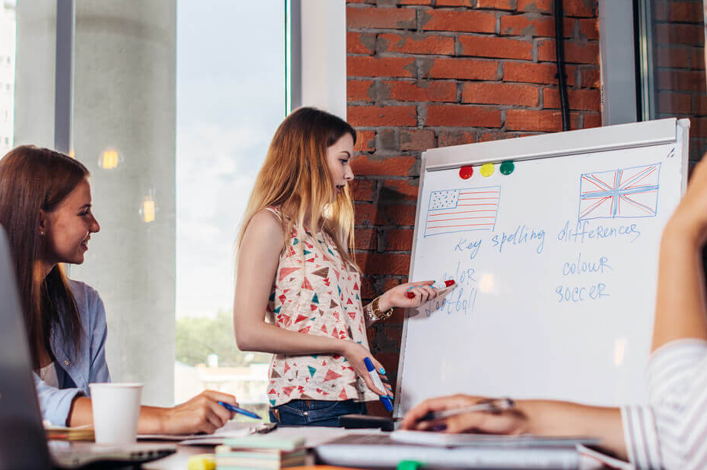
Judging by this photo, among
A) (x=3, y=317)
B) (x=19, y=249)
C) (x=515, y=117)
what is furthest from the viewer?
(x=515, y=117)

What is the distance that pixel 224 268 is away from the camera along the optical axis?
3.11m

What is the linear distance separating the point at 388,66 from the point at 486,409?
2.06 meters

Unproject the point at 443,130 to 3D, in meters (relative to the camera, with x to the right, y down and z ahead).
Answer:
(0.33, -0.38, 2.87)

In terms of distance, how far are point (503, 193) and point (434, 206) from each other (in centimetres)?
25

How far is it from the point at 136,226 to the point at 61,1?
36.3 inches

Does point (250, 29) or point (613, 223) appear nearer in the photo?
point (613, 223)

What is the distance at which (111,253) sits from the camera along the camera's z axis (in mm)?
3069

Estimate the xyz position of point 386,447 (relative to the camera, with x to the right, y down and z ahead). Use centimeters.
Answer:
(4, 24, 90)

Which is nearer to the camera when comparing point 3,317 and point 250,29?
point 3,317

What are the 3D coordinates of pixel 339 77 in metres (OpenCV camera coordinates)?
(-0.05, -0.57, 2.84)

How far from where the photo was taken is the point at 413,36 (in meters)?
2.88

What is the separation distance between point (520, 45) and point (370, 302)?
1.13 m

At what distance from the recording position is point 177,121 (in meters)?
3.17

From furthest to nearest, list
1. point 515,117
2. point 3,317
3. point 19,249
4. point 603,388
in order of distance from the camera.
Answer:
point 515,117, point 603,388, point 19,249, point 3,317

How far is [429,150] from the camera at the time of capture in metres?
2.62

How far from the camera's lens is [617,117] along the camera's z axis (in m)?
2.87

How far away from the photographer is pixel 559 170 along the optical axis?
230 centimetres

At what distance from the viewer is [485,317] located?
2275mm

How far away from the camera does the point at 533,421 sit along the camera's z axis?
0.98 m

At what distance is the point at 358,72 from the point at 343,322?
1.00 meters

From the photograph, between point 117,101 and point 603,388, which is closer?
point 603,388

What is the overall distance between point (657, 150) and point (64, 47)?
222 centimetres
